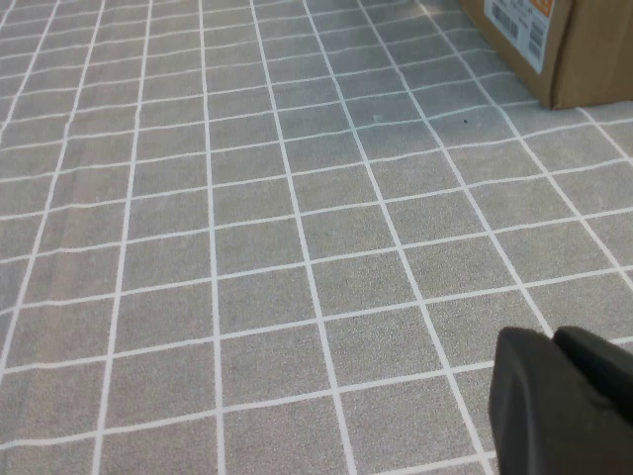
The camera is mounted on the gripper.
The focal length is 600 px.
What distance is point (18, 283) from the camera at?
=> 31.0 centimeters.
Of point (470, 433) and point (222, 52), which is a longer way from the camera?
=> Point (222, 52).
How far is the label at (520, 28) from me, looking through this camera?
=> 40.1 centimeters.
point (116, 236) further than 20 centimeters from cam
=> Yep.
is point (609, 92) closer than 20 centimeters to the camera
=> Nope.
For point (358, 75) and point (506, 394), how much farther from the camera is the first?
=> 34.5 centimeters.
